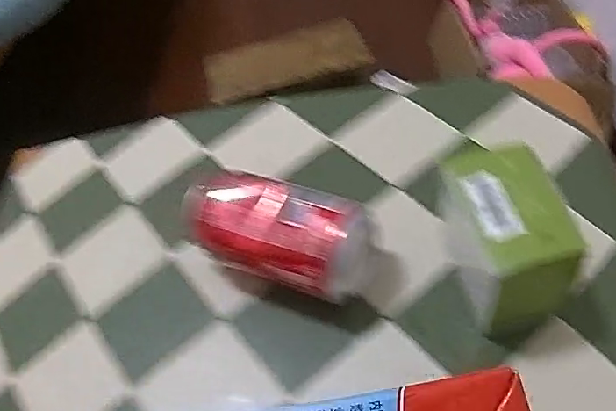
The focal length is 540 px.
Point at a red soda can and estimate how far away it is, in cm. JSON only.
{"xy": [300, 238], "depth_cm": 30.9}
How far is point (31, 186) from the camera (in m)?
0.474
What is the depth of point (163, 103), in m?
1.212
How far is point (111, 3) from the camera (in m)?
1.604
